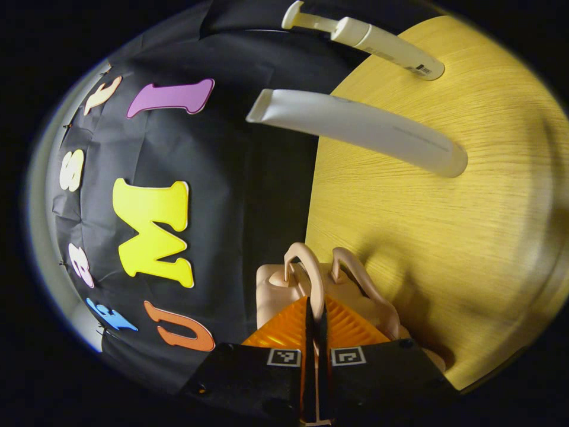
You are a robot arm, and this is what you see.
pixel x=230, y=169 z distance from camera = 42.7 centimetres.
far object pixel x=194, y=120 vs pixel x=429, y=236 = Pixel x=194, y=120.
direct distance pixel x=192, y=200–pixel x=181, y=137 = 18.9 centimetres.
lens-to-pixel x=278, y=241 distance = 46.8 centimetres.
